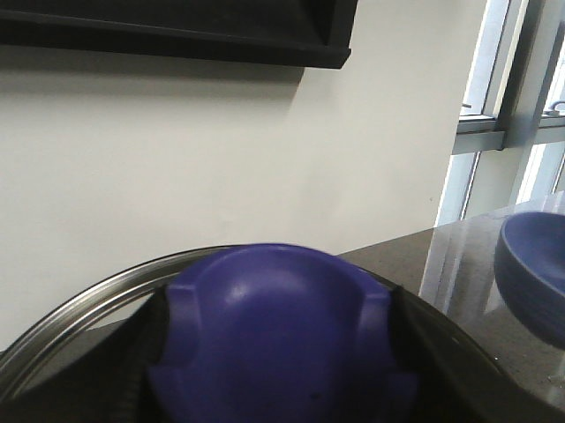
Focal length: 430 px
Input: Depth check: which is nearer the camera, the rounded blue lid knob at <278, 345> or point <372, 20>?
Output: the rounded blue lid knob at <278, 345>
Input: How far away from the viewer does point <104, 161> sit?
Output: about 17.3 in
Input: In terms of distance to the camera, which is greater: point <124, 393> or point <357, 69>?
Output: point <357, 69>
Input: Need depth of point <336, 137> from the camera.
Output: about 24.5 in
